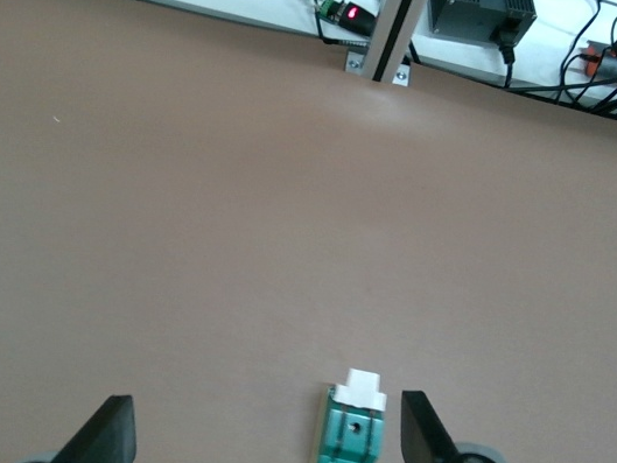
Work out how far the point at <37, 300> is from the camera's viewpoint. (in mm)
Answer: Looks like 382 mm.
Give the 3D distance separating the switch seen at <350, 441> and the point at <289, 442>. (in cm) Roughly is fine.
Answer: Approximately 6 cm.
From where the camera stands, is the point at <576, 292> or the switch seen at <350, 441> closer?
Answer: It looks like the switch seen at <350, 441> is nearer.
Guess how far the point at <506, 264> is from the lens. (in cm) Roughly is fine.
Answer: 46 cm, roughly.
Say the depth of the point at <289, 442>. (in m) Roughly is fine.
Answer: I'd say 0.37 m.
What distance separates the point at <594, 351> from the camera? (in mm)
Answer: Maybe 437 mm.
